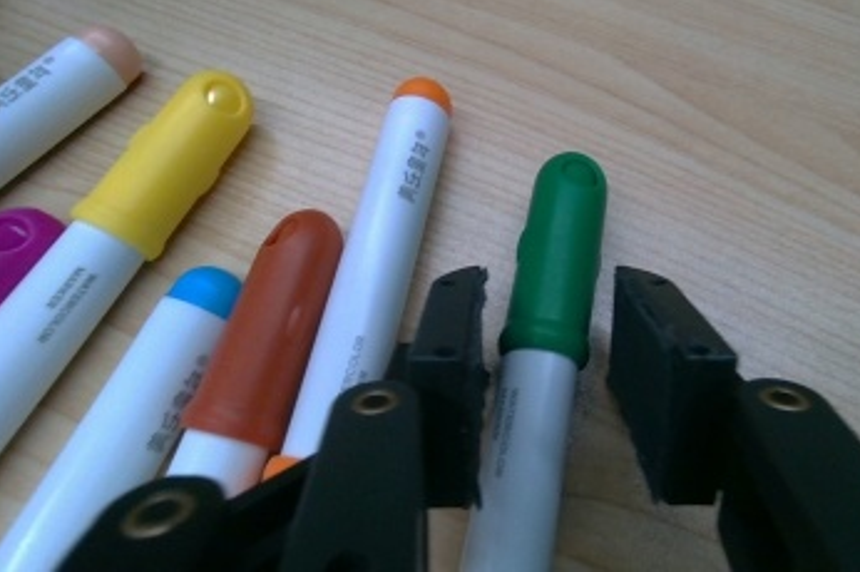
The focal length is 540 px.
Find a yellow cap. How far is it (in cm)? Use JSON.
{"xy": [170, 157], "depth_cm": 11.6}
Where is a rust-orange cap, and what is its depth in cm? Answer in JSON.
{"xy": [269, 312], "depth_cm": 10.0}
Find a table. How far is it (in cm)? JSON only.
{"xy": [784, 113], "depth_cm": 14.1}
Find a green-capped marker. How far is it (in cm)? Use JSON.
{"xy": [550, 274], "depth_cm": 10.0}
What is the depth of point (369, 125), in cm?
13.8
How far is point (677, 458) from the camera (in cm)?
7.1
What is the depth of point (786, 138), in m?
0.138
